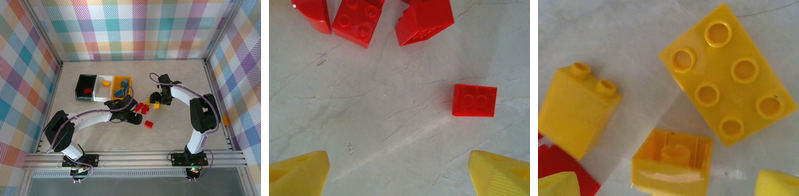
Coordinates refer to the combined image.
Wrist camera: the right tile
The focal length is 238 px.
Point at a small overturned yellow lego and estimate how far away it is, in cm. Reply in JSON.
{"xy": [671, 167], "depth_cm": 9.4}
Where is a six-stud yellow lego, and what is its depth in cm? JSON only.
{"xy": [728, 72], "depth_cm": 8.7}
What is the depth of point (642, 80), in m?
0.120
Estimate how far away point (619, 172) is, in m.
0.139
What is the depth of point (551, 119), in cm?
12.1
